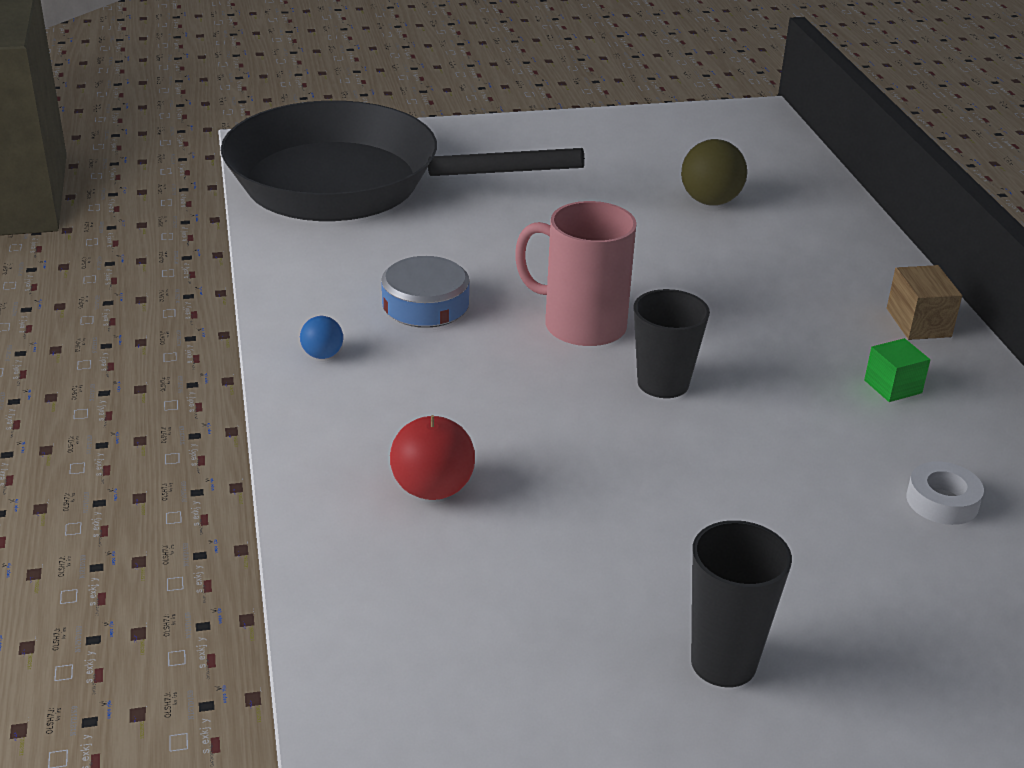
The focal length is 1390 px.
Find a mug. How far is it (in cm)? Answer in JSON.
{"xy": [585, 271], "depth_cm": 127.4}
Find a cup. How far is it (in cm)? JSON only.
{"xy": [734, 606], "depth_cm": 91.8}
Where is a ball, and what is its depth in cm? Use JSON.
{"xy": [714, 172], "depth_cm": 151.2}
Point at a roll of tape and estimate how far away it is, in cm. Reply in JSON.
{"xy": [941, 503], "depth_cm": 111.5}
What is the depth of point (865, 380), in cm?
128.6
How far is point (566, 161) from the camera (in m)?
1.497
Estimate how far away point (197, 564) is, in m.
2.359
